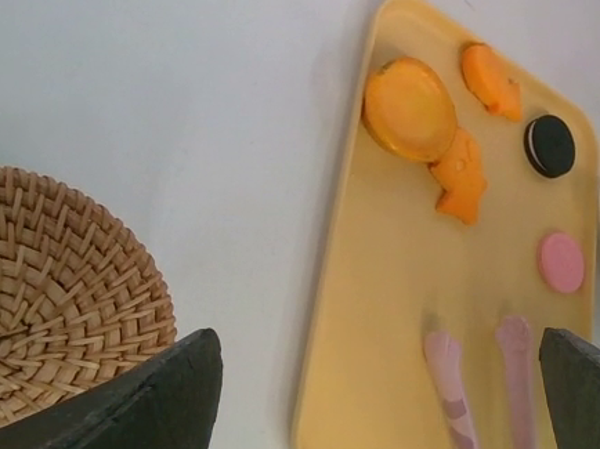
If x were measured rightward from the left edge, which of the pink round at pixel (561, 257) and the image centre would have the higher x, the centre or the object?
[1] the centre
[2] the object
[2]
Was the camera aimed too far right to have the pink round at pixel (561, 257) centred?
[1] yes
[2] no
[2]
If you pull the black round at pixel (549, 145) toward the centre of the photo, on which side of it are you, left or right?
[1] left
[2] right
[1]
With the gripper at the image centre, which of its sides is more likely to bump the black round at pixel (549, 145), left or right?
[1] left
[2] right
[2]
